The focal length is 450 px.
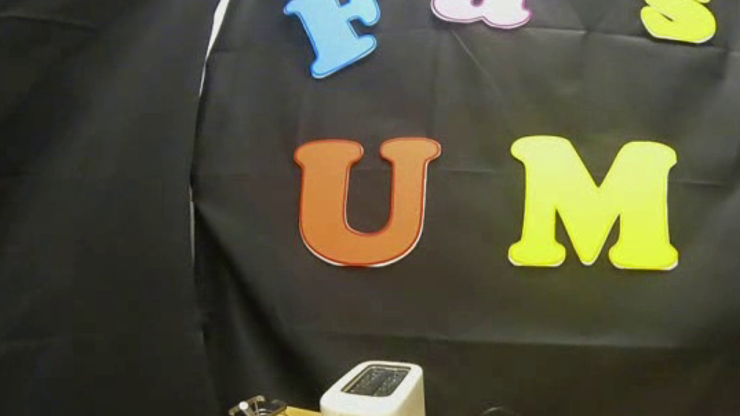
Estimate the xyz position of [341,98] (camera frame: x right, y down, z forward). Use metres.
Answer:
(-0.070, -0.259, 0.899)

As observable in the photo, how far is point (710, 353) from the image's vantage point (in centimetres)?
59.6

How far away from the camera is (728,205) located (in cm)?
63.3

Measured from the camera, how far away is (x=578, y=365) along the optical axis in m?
0.679

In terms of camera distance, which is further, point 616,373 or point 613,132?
point 613,132

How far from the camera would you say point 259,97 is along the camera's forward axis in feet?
3.152

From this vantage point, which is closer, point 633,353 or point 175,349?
point 633,353

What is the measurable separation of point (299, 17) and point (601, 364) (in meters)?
1.082

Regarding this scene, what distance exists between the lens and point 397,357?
787 millimetres

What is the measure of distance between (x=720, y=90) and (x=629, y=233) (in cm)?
42.3

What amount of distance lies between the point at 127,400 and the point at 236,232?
45.9 centimetres

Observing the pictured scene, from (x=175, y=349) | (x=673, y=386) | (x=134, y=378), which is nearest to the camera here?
(x=673, y=386)

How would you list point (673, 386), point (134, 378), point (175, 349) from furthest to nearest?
point (175, 349) > point (134, 378) > point (673, 386)

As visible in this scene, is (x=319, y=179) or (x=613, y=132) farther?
(x=319, y=179)

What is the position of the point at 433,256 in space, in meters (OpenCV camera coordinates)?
(0.115, 0.101, 0.794)

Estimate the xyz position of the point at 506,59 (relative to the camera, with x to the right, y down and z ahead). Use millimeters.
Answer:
(249, -346, 811)

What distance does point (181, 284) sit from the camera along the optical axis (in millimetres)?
875

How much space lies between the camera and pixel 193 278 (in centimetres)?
90.3

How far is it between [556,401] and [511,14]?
896mm

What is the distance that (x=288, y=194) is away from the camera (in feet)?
2.947

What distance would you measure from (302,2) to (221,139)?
420 millimetres

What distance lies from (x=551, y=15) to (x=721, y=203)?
559 mm

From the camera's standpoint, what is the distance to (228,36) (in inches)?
40.43
